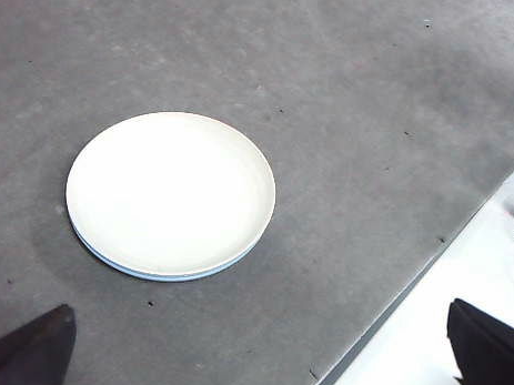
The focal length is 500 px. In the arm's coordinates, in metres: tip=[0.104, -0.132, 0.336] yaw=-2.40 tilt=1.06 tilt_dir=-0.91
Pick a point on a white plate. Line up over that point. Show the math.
White plate: pixel (170, 191)
Spot straight below the gripper: below the image
Gap right in the image ≈ -0.057 m
Gap up in the image ≈ 0.279 m
Image right, in the arm's axes = (cos(yaw), sin(yaw)) = (cos(-2.40), sin(-2.40)) = (-0.737, -0.675)
Image up, in the arm's axes = (-sin(yaw), cos(yaw)) = (0.675, -0.737)
Move = gap right · image right + gap up · image up = -0.057 · (-0.737, -0.675) + 0.279 · (0.675, -0.737) = (0.230, -0.167) m
Goal = tip + move = (0.104, -0.132) + (0.230, -0.167) = (0.334, -0.299) m
Length of the move = √(0.230² + (-0.167)²) = 0.284 m
Lined up before moving (within 0.02 m)? 0.284 ≥ 0.02, so no
